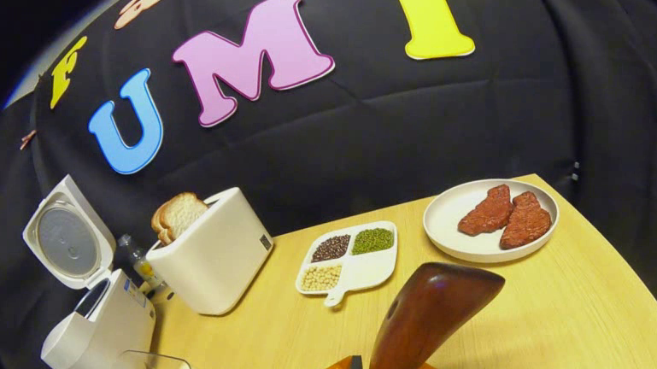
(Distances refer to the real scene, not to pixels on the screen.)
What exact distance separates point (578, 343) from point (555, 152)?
0.592 metres

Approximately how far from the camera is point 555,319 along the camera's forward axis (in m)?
0.153

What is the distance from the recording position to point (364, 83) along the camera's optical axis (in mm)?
547

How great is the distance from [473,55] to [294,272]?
0.616m

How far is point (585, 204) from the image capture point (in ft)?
1.625

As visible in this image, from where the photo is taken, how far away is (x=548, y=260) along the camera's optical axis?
0.222m

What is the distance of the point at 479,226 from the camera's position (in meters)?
0.311

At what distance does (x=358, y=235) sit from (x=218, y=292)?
0.841 ft

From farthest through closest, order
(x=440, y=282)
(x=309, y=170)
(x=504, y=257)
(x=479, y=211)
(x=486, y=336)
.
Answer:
(x=309, y=170) → (x=479, y=211) → (x=504, y=257) → (x=486, y=336) → (x=440, y=282)

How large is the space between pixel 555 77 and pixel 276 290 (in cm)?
80.6

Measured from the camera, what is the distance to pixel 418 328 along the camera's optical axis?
7.3 cm

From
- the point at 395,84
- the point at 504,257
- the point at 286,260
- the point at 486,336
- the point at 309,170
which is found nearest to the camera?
the point at 486,336

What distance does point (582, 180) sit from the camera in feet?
1.633

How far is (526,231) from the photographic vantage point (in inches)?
10.22

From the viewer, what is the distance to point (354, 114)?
575 mm

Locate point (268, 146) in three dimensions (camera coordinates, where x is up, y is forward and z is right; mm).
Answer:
(104, 630, -140)

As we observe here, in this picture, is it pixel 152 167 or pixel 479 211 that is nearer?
pixel 479 211

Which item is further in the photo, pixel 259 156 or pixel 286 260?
pixel 259 156

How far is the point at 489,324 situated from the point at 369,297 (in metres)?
0.149

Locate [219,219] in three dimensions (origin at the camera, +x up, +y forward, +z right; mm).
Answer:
(-60, 443, -189)

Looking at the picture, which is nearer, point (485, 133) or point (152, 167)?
point (485, 133)

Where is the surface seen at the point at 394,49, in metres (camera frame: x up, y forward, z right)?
(0.334, 0.511, 0.120)

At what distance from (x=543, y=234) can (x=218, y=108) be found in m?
0.696
